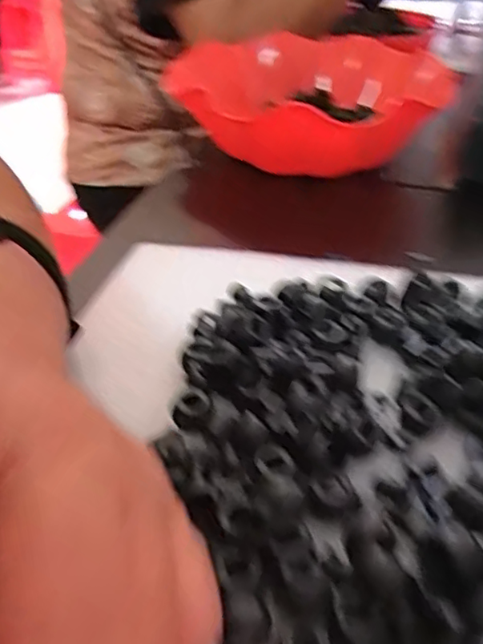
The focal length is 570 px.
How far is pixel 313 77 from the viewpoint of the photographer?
0.549m

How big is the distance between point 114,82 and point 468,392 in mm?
646

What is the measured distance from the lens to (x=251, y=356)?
0.808ft

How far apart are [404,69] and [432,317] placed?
324mm

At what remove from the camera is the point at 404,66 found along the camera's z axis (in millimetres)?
507

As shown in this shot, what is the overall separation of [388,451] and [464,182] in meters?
0.276

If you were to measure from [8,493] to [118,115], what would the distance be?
2.392 feet

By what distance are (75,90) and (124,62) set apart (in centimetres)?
8.0

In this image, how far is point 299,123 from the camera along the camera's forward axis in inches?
15.14

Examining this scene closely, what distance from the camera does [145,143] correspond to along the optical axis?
778 millimetres

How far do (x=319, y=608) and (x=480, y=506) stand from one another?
6.4cm

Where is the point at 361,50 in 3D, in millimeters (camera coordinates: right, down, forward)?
(109, -244, 526)

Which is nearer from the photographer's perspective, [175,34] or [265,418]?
[265,418]

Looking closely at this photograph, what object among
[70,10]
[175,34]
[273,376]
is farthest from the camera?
[70,10]

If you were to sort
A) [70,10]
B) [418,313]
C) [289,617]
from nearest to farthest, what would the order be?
[289,617]
[418,313]
[70,10]

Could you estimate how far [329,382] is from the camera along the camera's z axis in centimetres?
24.3

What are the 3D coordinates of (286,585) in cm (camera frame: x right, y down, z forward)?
(1.4, 7.9, 16.8)

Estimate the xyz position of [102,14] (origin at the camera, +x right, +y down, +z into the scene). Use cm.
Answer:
(-16.4, -36.4, 70.8)

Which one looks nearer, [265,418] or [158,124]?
[265,418]

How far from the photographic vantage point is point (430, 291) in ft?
0.933

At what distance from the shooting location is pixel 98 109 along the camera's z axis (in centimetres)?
75.8

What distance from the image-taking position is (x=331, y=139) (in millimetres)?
393
